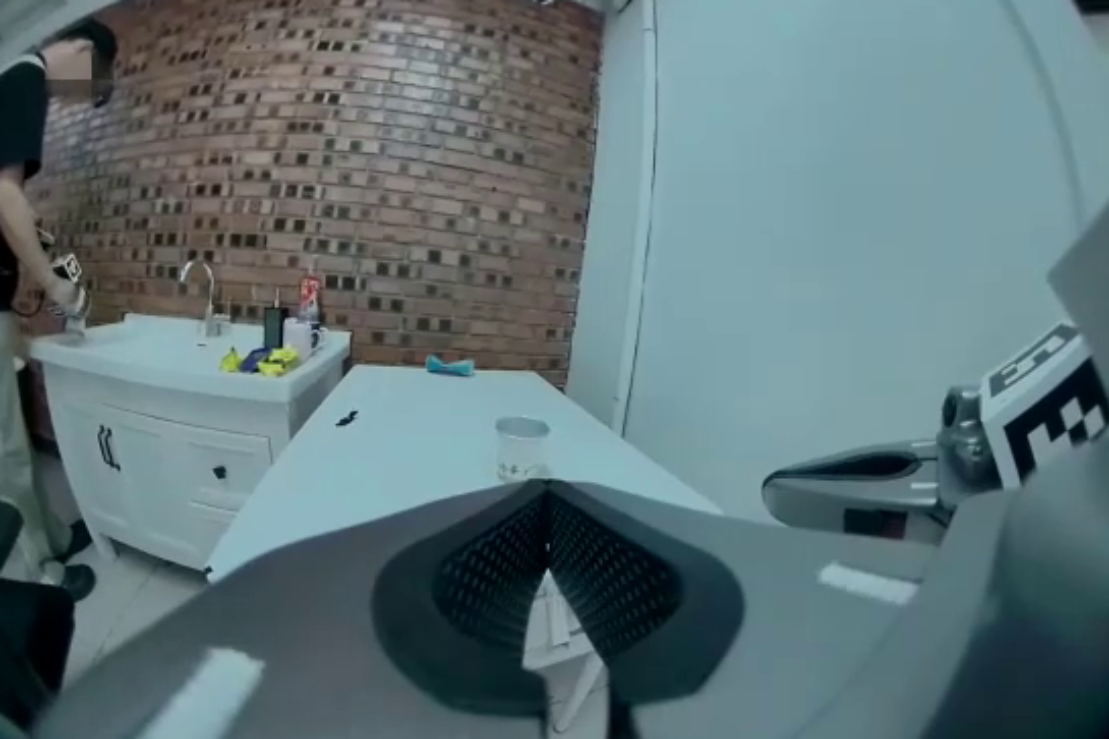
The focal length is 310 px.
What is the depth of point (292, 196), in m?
0.825
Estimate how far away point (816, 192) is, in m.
0.406
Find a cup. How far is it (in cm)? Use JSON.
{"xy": [519, 446], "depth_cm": 36.5}
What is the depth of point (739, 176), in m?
0.558
